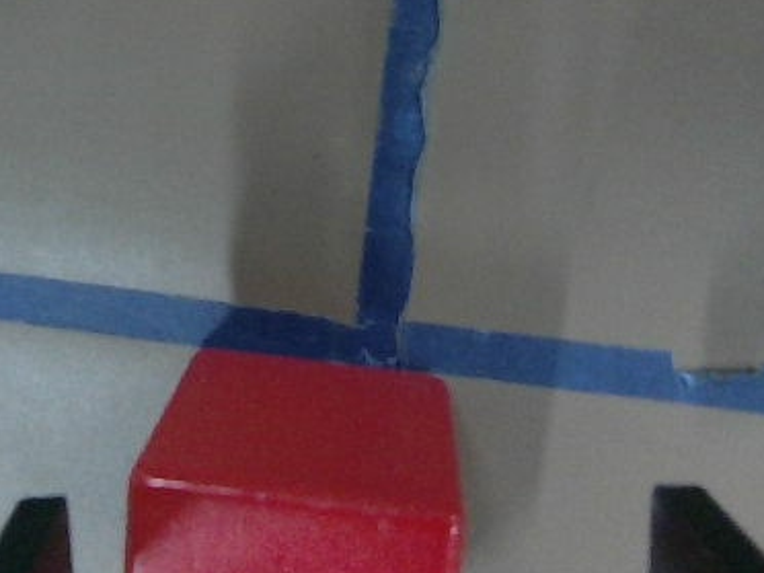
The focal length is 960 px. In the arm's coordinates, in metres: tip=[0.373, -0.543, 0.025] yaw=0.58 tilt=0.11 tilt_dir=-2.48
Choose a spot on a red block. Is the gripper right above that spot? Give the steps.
Red block: at (294, 491)
Where the gripper would land: (353, 512)
Offset right in the picture ≈ -0.008 m
Offset up in the picture ≈ 0.014 m
Picture right, in the arm's axes = (cos(yaw), sin(yaw)) = (cos(0.58), sin(0.58)) = (0.836, 0.548)
Picture up, in the arm's axes = (-sin(yaw), cos(yaw)) = (-0.548, 0.836)
Move = offset right * picture right + offset up * picture up = -0.008 * (0.836, 0.548) + 0.014 * (-0.548, 0.836) = (-0.014, 0.007) m
Goal = tip + move = (0.373, -0.543) + (-0.014, 0.007) = (0.359, -0.536) m
Distance to move = sqrt((-0.014)^2 + 0.007^2) = 0.016 m
Lined up (within 0.02 m)? 0.016 < 0.02, so yes
